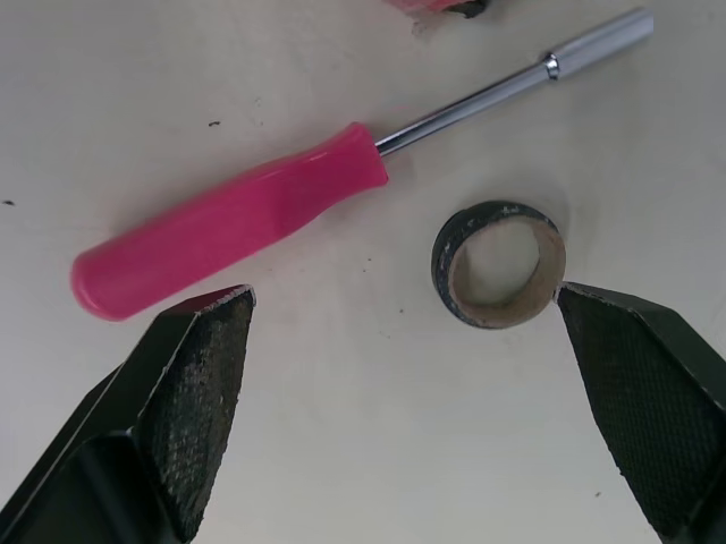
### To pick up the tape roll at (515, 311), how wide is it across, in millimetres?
43 millimetres.

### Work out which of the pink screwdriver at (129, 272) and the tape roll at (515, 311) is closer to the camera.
The pink screwdriver.

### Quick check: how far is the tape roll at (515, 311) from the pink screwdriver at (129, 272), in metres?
0.117 metres.

